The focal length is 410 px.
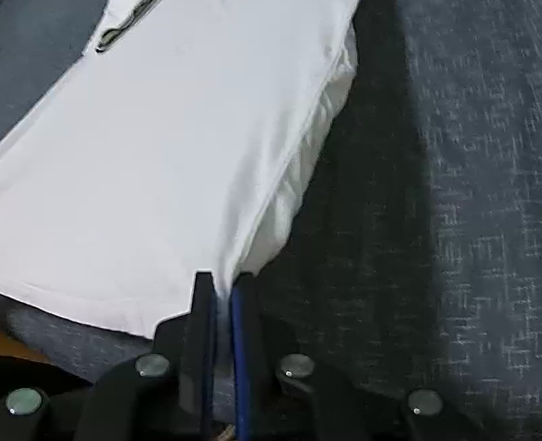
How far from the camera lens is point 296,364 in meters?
0.09

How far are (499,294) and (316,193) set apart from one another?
14.9 centimetres

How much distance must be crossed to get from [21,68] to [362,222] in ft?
2.68

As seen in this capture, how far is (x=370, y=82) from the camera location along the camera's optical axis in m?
0.32

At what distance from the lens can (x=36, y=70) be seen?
67.4 cm

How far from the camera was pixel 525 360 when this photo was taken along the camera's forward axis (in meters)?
0.20

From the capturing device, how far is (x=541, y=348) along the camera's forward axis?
7.61 inches

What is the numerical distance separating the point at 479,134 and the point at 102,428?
28.0cm

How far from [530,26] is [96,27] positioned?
65.3 cm

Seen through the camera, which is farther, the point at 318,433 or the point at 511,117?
the point at 511,117

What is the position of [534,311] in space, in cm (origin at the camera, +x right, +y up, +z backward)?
(15.5, -5.6, -20.3)

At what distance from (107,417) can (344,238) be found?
22.7 centimetres

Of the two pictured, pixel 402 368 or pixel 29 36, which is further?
pixel 29 36

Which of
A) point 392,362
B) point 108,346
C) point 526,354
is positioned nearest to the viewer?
point 526,354

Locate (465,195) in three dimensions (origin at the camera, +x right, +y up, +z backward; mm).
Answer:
(128, 14, -251)

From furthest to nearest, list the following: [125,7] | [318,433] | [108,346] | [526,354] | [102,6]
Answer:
1. [102,6]
2. [125,7]
3. [108,346]
4. [526,354]
5. [318,433]

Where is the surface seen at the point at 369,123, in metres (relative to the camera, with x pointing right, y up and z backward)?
(0.076, 0.073, -0.304)

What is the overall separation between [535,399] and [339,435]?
0.631 ft

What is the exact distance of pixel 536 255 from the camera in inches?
8.44

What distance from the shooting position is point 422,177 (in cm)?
26.9

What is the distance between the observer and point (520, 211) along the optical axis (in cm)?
22.8

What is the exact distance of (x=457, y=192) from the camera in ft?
0.83

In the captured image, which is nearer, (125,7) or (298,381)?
(298,381)
